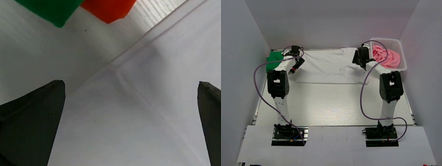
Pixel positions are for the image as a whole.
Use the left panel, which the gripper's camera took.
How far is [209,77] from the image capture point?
0.676ft

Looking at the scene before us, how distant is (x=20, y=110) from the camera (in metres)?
0.103

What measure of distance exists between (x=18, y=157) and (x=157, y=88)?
132 mm

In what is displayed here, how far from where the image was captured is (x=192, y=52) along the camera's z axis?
7.71 inches

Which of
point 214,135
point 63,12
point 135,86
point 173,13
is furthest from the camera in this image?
point 135,86

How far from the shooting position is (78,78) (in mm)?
199

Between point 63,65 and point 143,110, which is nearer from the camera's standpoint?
point 63,65

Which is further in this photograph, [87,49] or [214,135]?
[87,49]

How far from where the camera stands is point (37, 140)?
119 mm

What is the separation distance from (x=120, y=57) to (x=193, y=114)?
0.090 m

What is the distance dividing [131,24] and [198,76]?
0.077m

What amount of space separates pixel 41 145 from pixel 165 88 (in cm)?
11.9

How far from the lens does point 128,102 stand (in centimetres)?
21.1

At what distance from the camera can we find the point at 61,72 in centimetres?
19.6

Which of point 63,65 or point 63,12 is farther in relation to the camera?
point 63,65

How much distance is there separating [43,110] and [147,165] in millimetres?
149

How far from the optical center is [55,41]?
186 mm

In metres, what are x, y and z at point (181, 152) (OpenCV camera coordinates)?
(0.070, 0.068, 0.236)

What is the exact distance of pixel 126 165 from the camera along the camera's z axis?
0.237m

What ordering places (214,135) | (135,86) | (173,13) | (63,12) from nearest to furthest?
1. (214,135)
2. (63,12)
3. (173,13)
4. (135,86)

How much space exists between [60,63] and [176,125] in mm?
120

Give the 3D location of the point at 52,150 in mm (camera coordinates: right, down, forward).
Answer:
(-50, 59, 225)

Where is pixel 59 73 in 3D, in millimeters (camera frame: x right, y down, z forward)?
(-40, -8, 197)
